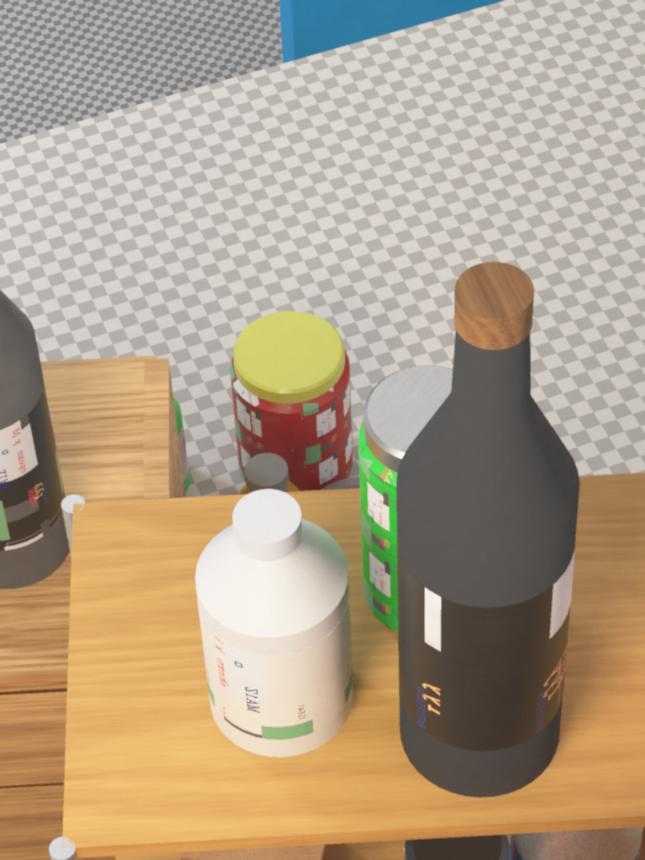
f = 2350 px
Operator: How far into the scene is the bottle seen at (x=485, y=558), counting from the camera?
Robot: The depth is 0.95 m.
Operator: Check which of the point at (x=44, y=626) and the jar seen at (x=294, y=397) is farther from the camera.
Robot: The jar seen at (x=294, y=397) is deeper.
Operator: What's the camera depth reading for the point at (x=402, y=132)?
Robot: 2.07 m from the camera.
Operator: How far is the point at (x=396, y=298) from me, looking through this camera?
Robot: It's about 1.94 m away.
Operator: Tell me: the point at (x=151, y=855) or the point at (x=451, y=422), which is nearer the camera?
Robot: The point at (x=451, y=422), by the look of it.
